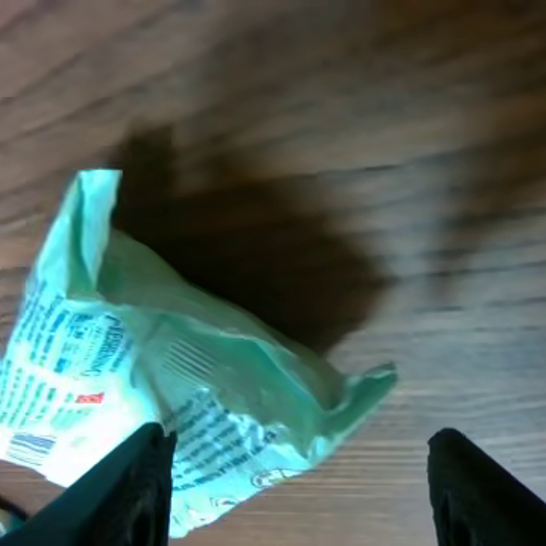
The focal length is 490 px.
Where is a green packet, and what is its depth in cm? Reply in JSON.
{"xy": [132, 351], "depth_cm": 9.5}
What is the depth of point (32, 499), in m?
0.211
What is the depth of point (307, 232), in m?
0.101
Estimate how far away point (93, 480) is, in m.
0.070
